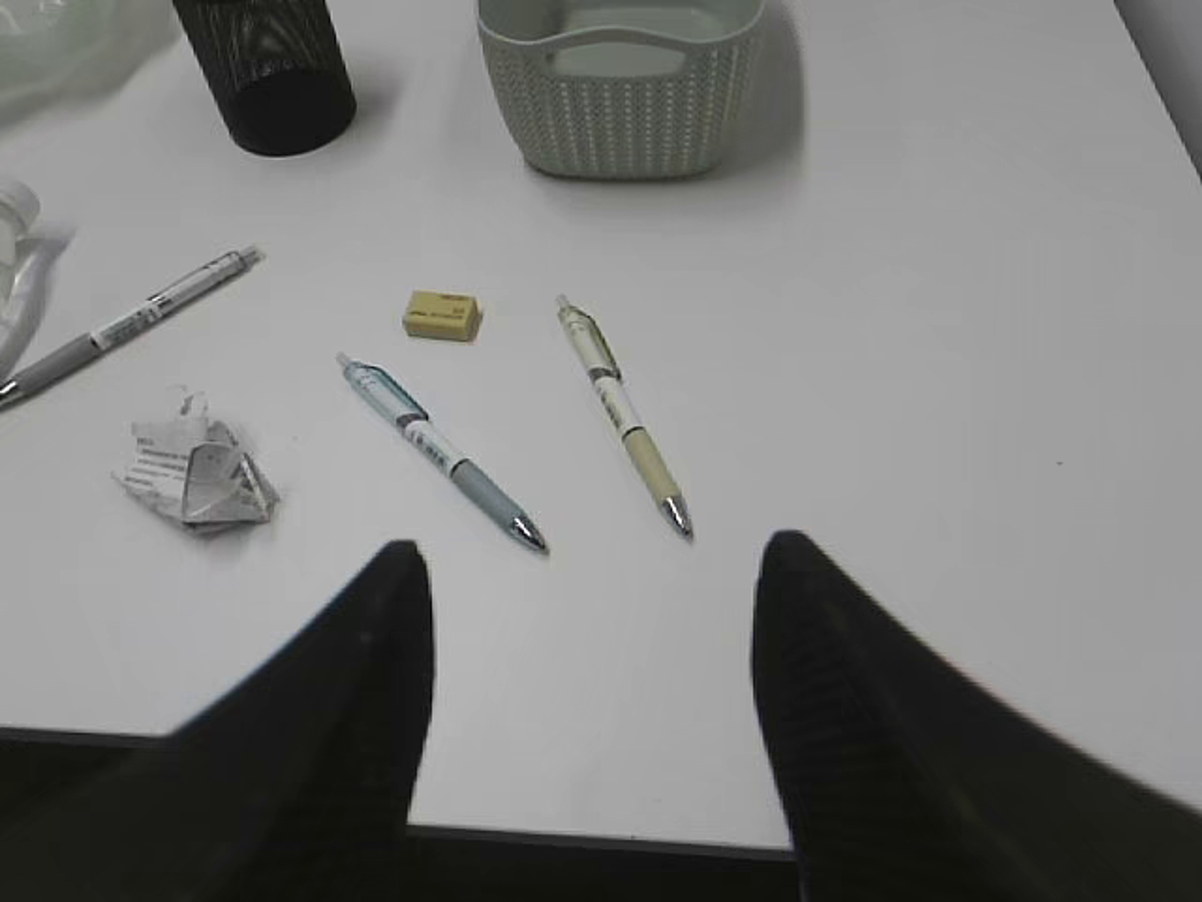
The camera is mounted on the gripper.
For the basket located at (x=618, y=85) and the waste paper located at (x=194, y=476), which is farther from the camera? I'd go with the basket.
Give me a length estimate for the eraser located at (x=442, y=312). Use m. 0.037 m.
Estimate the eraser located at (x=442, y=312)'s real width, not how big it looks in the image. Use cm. Just about 2.2 cm.
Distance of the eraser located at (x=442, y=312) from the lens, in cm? Estimated at 44.5 cm.
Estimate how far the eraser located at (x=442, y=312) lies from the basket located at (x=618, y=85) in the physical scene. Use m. About 0.140 m apart.
